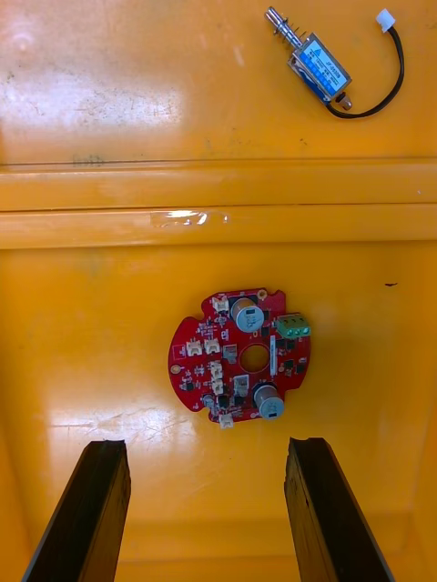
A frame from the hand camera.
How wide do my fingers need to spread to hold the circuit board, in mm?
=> 91 mm
